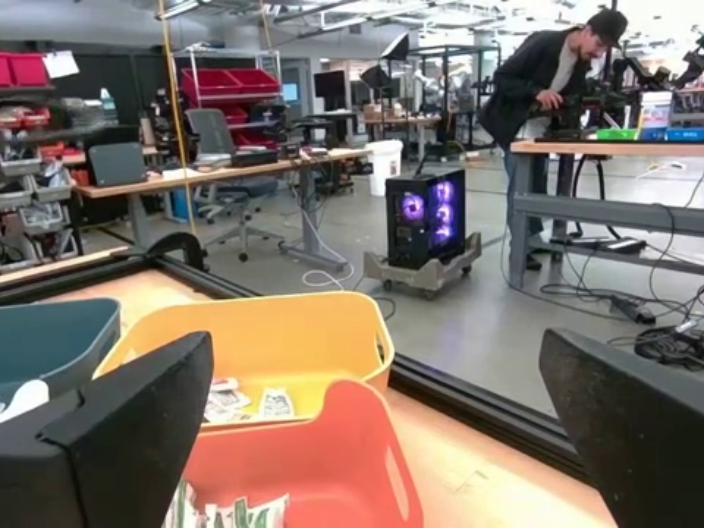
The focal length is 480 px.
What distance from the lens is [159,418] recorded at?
3.09 inches

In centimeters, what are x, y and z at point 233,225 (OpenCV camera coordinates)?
(-91.6, -29.8, 361.4)

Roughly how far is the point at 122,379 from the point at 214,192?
3.55m

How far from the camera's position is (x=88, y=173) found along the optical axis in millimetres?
1954

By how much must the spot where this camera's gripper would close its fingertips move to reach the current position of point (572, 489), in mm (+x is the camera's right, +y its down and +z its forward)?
(136, 126, 200)

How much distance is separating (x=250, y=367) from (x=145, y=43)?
4071mm

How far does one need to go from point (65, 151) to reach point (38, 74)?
331mm

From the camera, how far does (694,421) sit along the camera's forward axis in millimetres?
69

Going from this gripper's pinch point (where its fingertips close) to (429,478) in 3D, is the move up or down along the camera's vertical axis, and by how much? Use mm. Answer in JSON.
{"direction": "down", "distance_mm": 126}

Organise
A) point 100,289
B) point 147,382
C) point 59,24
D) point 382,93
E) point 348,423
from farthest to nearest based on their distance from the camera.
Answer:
point 382,93
point 59,24
point 100,289
point 348,423
point 147,382

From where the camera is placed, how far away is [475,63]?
4372 mm

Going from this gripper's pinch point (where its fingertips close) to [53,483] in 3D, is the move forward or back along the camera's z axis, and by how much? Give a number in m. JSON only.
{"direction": "back", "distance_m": 0.056}

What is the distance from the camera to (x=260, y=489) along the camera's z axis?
0.31 metres

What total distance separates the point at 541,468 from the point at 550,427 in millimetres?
29

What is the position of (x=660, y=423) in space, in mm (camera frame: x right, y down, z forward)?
(47, 25, 75)

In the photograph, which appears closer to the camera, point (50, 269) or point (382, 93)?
point (50, 269)

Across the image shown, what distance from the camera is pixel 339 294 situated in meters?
0.43

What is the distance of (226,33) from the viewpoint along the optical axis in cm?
408.3

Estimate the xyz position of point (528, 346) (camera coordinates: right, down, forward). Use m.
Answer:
(0.659, 0.312, 1.810)

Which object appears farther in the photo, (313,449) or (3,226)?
(3,226)

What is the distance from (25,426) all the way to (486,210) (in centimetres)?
368.9

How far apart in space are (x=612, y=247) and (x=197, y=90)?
2.72 meters

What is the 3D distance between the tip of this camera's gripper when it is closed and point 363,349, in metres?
0.33

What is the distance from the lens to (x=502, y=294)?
2.30 meters

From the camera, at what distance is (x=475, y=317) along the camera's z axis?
81.75 inches

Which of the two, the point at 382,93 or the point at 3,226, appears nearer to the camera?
the point at 3,226

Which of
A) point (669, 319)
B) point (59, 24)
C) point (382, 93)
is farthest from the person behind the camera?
point (382, 93)
